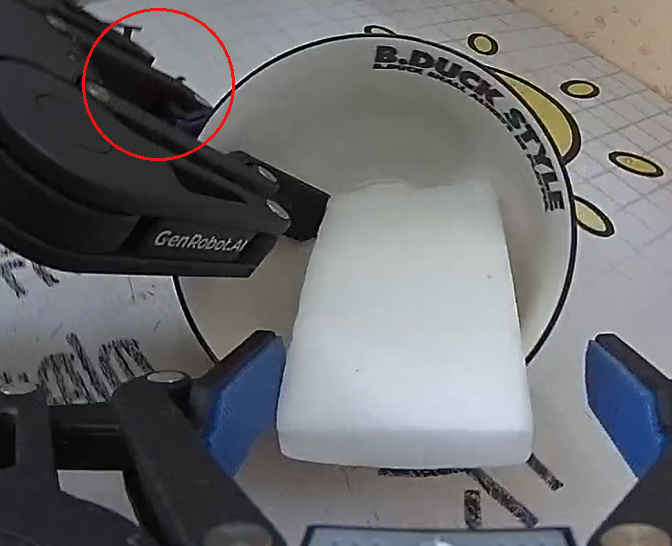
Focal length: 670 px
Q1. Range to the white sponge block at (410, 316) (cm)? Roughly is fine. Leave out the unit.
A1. 15

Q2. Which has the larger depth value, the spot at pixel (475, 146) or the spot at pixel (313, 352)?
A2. spot at pixel (475, 146)

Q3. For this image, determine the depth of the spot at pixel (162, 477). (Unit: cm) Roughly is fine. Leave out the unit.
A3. 7

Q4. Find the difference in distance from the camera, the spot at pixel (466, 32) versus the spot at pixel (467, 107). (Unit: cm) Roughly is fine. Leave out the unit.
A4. 25

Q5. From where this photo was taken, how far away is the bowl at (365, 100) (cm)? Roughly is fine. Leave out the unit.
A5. 20

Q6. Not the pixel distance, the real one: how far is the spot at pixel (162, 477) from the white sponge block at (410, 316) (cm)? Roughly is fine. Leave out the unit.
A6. 9

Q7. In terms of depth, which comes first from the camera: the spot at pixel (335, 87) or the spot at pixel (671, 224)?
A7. spot at pixel (335, 87)

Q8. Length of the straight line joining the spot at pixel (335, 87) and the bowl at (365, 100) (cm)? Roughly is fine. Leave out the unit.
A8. 1

